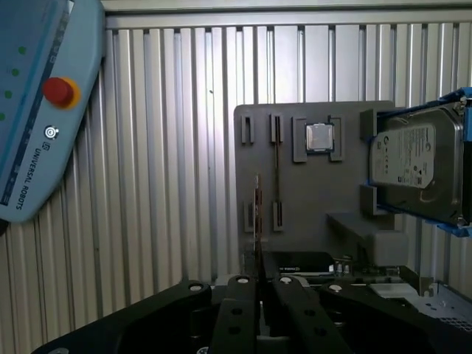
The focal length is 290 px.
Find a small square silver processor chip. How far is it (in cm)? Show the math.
Position in the image: (320, 132)
Opposite edges: (319, 123), (319, 152)
Span in the image = 152 − 123 = 29 px
Real span ≈ 3.5 cm
Distance = focal length × real span / span in the image = 290 × 3.5 / 29 = 35.0 cm
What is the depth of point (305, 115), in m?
0.36
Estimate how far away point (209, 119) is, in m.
0.38
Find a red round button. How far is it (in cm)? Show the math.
Position in the image: (57, 91)
Opposite edges: (50, 102), (65, 81)
Span in the image = √((65 − 50)² + (102 − 81)²) = 26 px
Real span ≈ 2.9 cm
Distance = focal length × real span / span in the image = 290 × 2.9 / 26 = 32.3 cm
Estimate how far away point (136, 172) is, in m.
0.38
